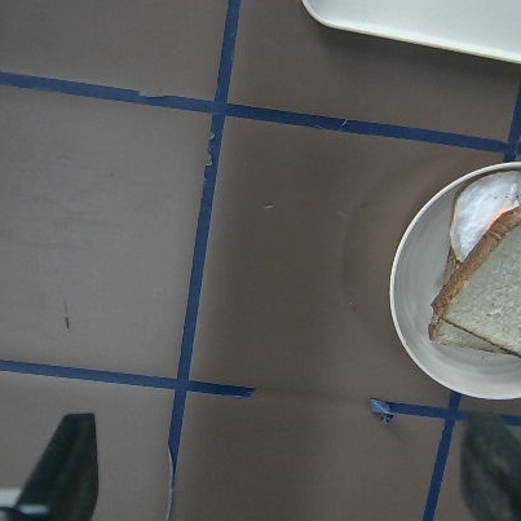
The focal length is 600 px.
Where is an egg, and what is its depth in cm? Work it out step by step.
Location: (491, 194)
Edge pixels: (450, 237), (519, 171)
Apparent size = √((519 − 450)² + (237 − 171)²) = 95 px
Physical size ≈ 7.4 cm
Distance = focal length × physical size / apparent size = 600 × 7.4 / 95 = 46.7 cm
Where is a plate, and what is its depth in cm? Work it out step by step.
Location: (472, 372)
Edge pixels: (510, 163), (510, 397)
Apparent size = 397 − 163 = 234 px
Physical size ≈ 19.9 cm
Distance = focal length × physical size / apparent size = 600 × 19.9 / 234 = 51.0 cm
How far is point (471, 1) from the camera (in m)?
0.466
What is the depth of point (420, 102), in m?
0.481
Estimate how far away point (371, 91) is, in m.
0.478
